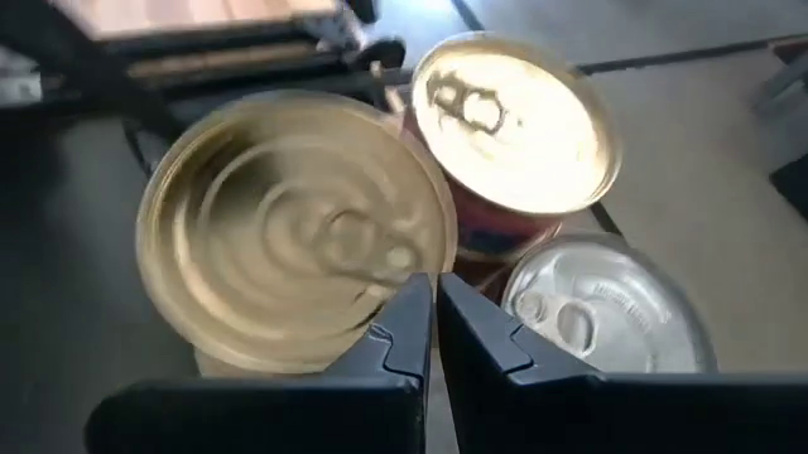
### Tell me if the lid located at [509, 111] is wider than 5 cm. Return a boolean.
true

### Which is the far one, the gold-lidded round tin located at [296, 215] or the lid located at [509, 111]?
lid

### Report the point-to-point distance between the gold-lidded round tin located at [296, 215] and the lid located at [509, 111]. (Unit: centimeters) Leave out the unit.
10.5

